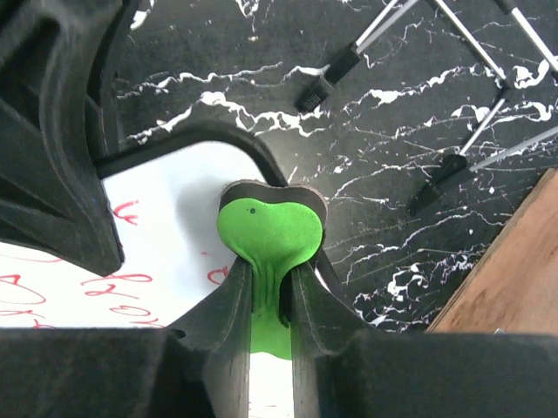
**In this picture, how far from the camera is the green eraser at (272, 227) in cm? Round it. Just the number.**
12

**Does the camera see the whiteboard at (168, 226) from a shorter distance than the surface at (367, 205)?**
Yes

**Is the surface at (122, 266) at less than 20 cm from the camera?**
Yes

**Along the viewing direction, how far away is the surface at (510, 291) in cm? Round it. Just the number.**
40

